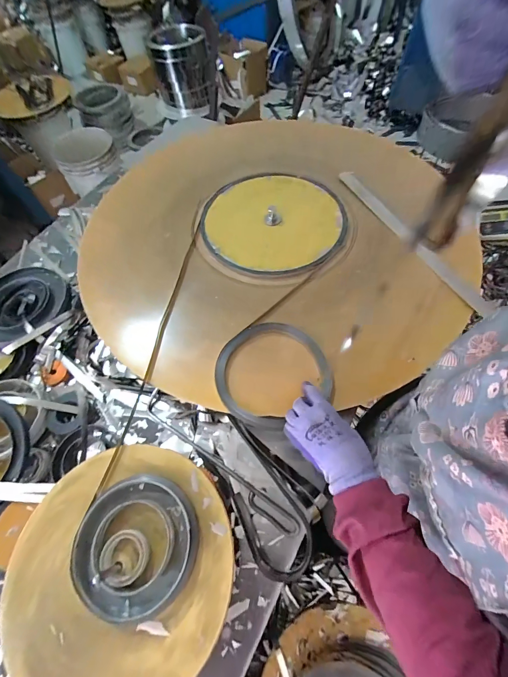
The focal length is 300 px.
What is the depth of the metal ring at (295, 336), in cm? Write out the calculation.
Edges: (214, 376), (333, 376)
True size ≈ 19.6 cm
Size in pixels = 333 - 214 = 119 px
Distance = focal length · true size / size in pixels = 300 · 19.6 / 119 = 49.4 cm
